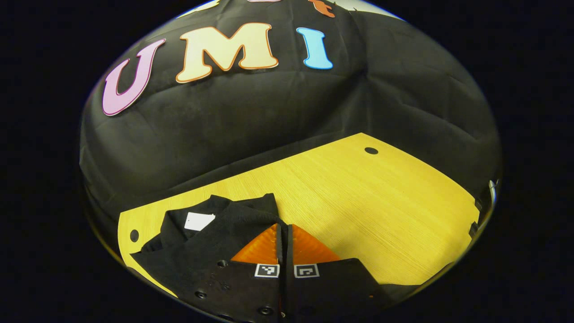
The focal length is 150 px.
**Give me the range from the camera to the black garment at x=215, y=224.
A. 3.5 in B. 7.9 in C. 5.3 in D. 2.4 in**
B.

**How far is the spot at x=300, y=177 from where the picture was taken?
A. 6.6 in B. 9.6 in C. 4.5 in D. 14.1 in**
D.

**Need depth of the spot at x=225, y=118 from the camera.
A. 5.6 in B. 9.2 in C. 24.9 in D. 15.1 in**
D.

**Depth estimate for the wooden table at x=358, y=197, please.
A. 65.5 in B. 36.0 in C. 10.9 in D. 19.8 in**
C.

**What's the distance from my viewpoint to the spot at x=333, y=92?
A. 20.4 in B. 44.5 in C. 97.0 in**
A.

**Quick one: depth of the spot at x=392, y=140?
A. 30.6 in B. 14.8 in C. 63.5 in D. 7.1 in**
A.

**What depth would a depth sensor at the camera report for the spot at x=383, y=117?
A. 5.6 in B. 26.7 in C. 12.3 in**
B.

